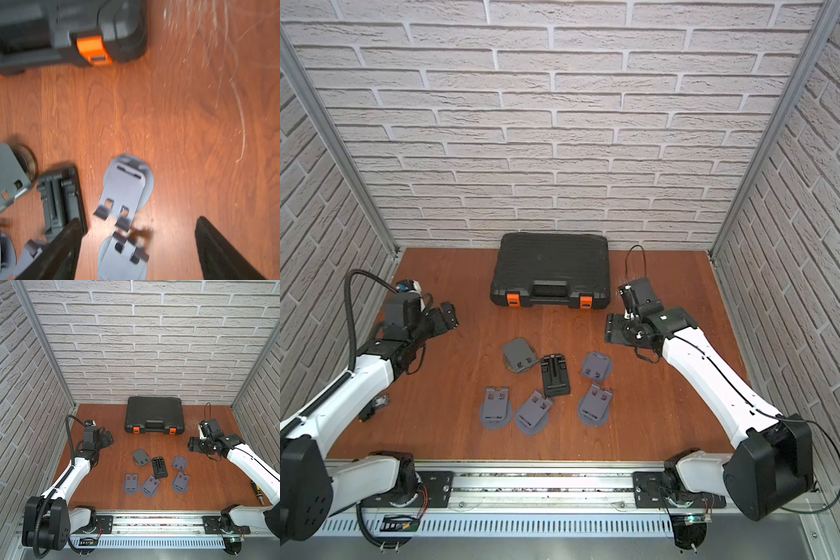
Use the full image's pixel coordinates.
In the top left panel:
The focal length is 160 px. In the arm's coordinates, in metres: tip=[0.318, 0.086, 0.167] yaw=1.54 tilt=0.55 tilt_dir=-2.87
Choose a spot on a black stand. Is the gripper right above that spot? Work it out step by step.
Black stand: pixel (61, 201)
Going straight down, the gripper lands at: (158, 178)
Gap right in the picture ≈ -0.158 m
Gap up in the picture ≈ -0.038 m
Picture right, in the arm's axes = (cos(yaw), sin(yaw)) = (cos(1.54), sin(1.54)) = (0.031, 1.000)
Picture up, in the arm's axes = (-sin(yaw), cos(yaw)) = (-1.000, 0.031)
Move = gap right × picture right + gap up × picture up = -0.158 × (0.031, 1.000) + (-0.038) × (-1.000, 0.031) = (0.033, -0.159) m
Target = tip + move = (0.318, 0.086) + (0.033, -0.159) = (0.351, -0.073) m
Length of the move = √(0.033² + (-0.159)²) = 0.162 m
Lined up (within 0.02 m)? 0.162 ≥ 0.02, so no
